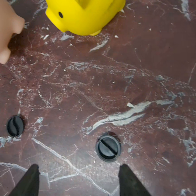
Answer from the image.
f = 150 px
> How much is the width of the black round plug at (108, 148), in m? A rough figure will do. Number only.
0.04
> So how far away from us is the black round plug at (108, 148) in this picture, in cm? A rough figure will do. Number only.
22
